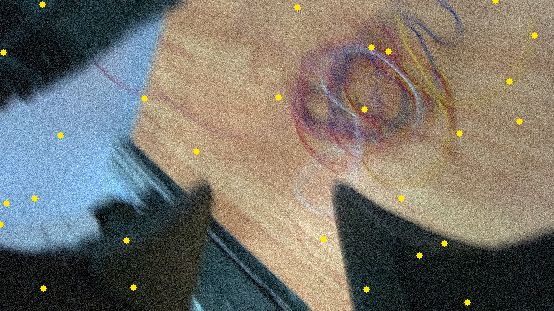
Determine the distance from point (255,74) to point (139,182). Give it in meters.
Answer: ~0.413 meters
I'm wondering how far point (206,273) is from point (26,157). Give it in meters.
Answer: ~0.502 meters
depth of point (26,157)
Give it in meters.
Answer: ~0.630 meters
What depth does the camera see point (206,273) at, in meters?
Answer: ~0.508 meters
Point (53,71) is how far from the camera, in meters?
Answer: ~0.135 meters
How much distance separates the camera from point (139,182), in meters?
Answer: ~0.671 meters
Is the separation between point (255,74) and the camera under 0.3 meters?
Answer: no
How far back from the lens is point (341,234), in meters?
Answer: ~0.128 meters
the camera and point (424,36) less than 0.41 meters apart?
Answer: yes
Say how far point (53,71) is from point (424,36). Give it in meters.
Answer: ~0.343 meters
